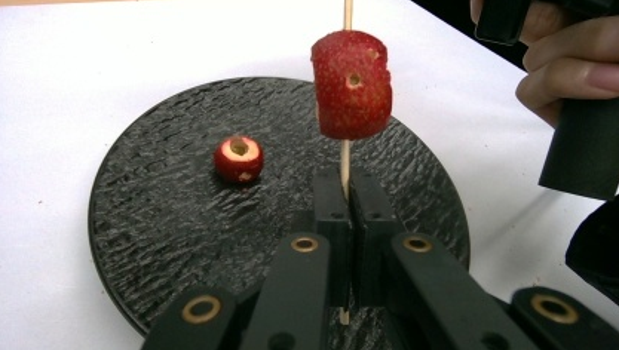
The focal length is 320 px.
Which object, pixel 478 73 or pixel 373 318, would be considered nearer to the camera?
pixel 373 318

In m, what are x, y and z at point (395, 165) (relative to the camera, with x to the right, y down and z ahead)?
(0.060, -0.007, 0.225)

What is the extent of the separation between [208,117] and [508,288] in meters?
0.22

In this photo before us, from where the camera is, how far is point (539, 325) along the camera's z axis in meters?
0.05

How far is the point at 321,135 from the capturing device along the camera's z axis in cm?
23.6

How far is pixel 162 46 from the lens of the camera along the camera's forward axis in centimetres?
29.0

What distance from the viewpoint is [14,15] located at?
276mm

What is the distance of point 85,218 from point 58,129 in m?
0.08

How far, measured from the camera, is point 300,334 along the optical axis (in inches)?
1.91

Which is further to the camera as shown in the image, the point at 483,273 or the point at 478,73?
the point at 478,73

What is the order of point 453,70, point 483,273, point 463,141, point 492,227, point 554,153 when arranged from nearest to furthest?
point 554,153
point 483,273
point 492,227
point 463,141
point 453,70

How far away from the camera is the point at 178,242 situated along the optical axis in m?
0.16

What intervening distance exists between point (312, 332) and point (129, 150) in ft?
0.56

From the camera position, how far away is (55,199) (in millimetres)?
174

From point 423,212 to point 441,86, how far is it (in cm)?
20.3

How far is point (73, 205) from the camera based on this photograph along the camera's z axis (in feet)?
0.57

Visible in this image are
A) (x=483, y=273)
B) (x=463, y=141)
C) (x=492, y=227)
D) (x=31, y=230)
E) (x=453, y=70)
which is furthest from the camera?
(x=453, y=70)

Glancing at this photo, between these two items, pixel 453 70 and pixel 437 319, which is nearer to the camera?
pixel 437 319

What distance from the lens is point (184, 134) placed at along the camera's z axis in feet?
0.67

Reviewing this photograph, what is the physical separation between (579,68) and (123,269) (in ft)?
0.63

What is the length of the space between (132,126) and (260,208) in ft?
0.29

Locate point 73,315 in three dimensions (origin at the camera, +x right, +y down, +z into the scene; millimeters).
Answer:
(-104, 62, 140)

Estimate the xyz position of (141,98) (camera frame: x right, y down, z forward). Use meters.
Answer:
(-0.126, -0.057, 0.240)
